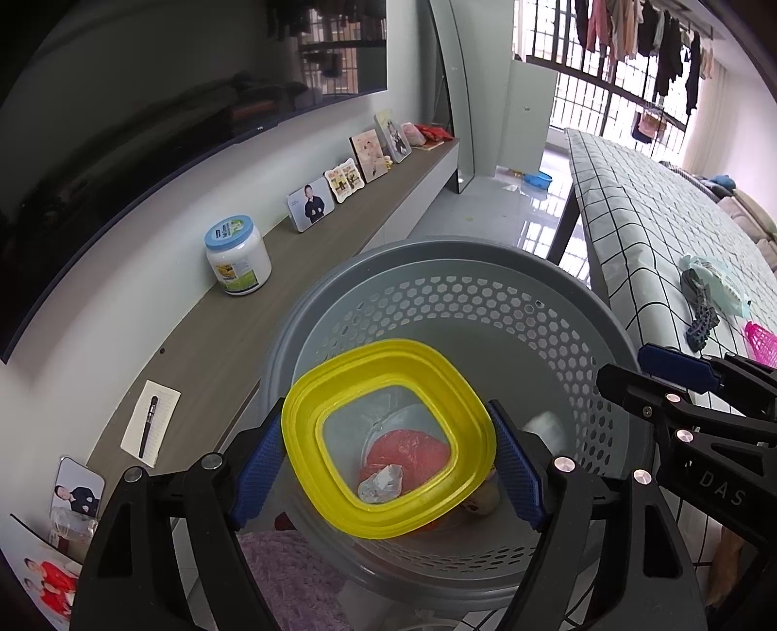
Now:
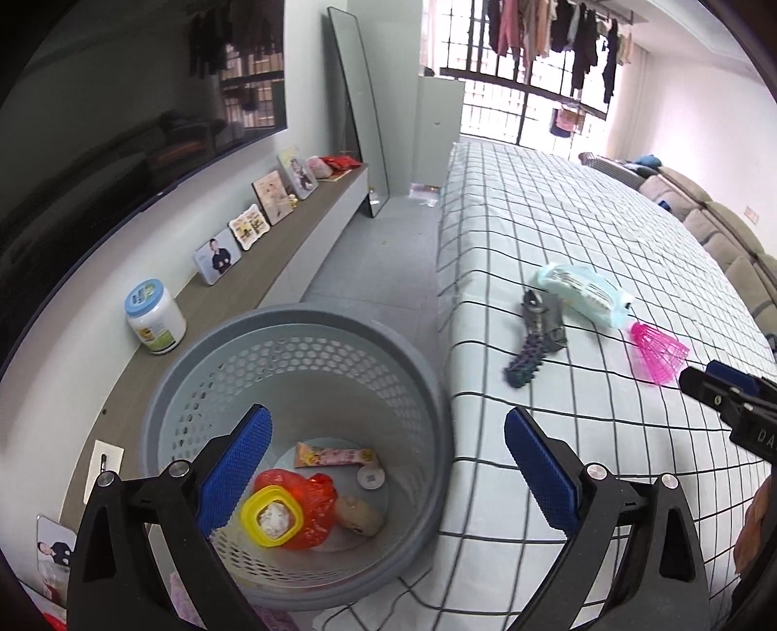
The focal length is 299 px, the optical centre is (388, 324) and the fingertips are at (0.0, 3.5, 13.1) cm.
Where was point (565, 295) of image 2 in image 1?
[709, 281]
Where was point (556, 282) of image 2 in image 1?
[702, 268]
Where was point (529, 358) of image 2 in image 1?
[703, 326]
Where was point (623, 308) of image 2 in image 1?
[746, 304]
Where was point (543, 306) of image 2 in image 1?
[704, 284]
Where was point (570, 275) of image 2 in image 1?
[711, 265]
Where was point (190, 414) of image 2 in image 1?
[328, 351]
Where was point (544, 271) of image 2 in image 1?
[689, 257]
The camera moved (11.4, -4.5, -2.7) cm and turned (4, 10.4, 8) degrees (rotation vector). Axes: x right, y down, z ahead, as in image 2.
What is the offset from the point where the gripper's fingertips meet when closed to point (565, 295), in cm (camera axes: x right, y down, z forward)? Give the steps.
In image 1: (709, 281)
Lens distortion: too large to triangulate
Estimated depth ≈ 25.4 cm
Right of the camera ≈ 17.3 cm
Down from the camera ≈ -2.9 cm
From the fingertips = (right, down, depth) − fingertips = (17.3, -2.9, 25.4) − (0.0, 3.5, 13.1) = (17.3, -6.4, 12.3) cm
If I closed now, would that point be between the fingertips? no
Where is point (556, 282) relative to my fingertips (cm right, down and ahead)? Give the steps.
In image 1: (702, 268)
Lens distortion: too large to triangulate
Estimated depth ≈ 25.5 cm
Right of the camera ≈ 16.4 cm
Down from the camera ≈ -4.1 cm
From the fingertips = (right, down, depth) − fingertips = (16.4, -4.1, 25.5) − (0.0, 3.5, 13.1) = (16.4, -7.6, 12.4) cm
If I closed now, would that point be between the fingertips? no
